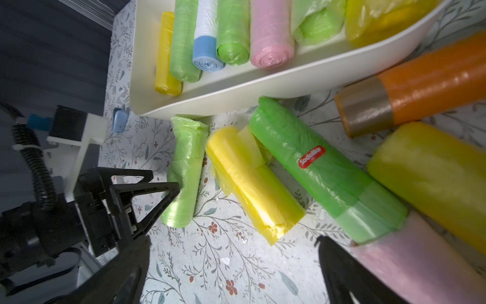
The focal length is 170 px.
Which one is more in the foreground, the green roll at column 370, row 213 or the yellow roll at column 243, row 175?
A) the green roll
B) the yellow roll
A
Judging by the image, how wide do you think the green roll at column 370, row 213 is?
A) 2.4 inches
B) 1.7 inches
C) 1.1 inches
B
